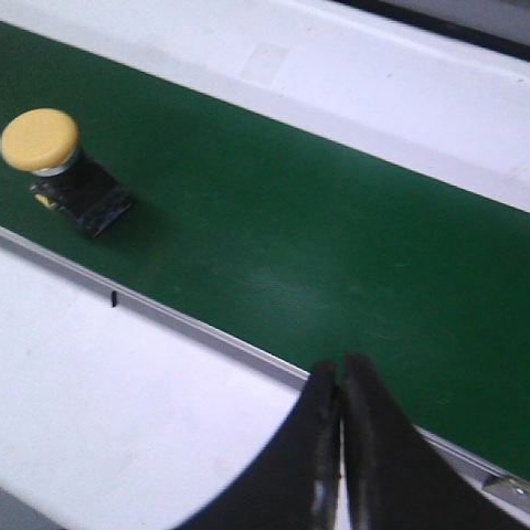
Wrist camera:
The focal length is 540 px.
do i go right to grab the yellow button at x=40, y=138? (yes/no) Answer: No.
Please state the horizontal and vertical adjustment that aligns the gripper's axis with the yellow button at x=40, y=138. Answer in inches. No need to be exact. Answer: Left 6 inches, up 1 inch.
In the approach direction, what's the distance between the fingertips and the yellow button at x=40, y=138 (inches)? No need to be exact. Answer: ~7 inches.
